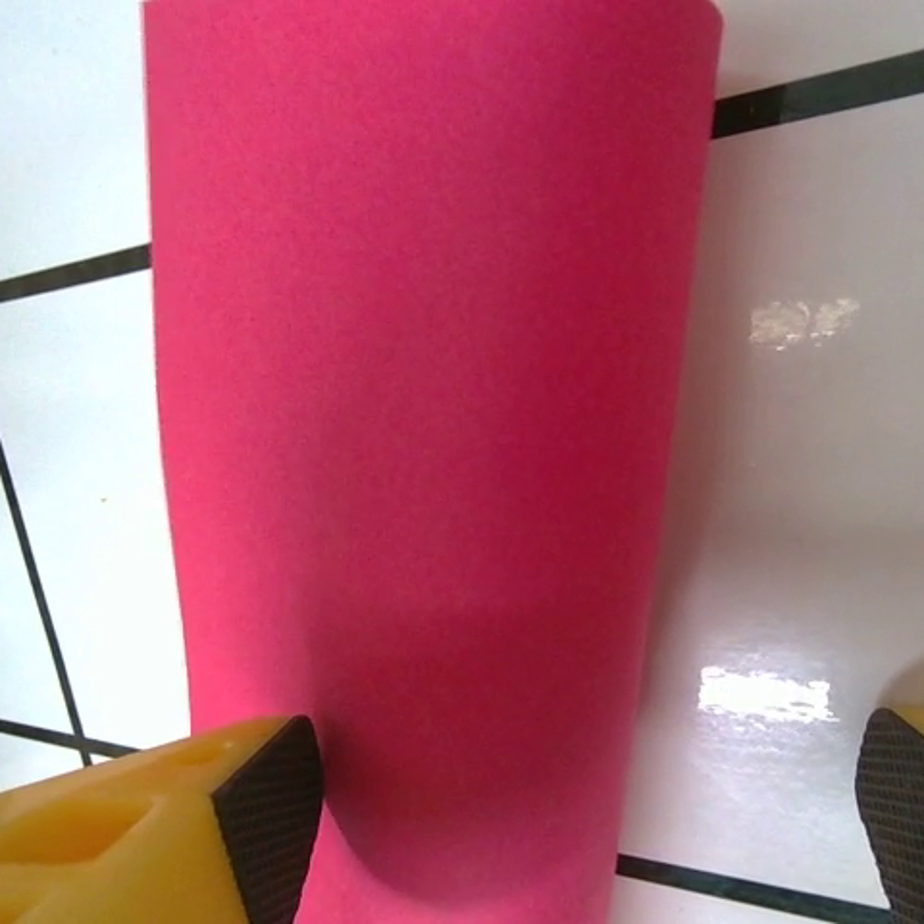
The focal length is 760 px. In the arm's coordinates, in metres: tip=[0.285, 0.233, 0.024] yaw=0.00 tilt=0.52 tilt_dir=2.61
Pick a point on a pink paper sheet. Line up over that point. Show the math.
Pink paper sheet: pixel (428, 206)
Going straight down, the gripper lands at: (592, 749)
Error right in the image ≈ -0.009 m
Error up in the image ≈ 0.062 m
Image right, in the arm's axes = (cos(yaw), sin(yaw)) = (cos(0.00), sin(0.00)) = (1.000, 0.000)
Image up, in the arm's axes = (-sin(yaw), cos(yaw)) = (0.000, 1.000)
Move = error right × image right + error up × image up = -0.009 × (1.000, 0.000) + 0.062 × (0.000, 1.000) = (-0.009, 0.062) m
Goal = tip + move = (0.285, 0.233) + (-0.009, 0.062) = (0.276, 0.295) m
Length of the move = √((-0.009)² + 0.062²) = 0.063 m
Lined up before moving (within 0.02 m)? 0.063 ≥ 0.02, so no
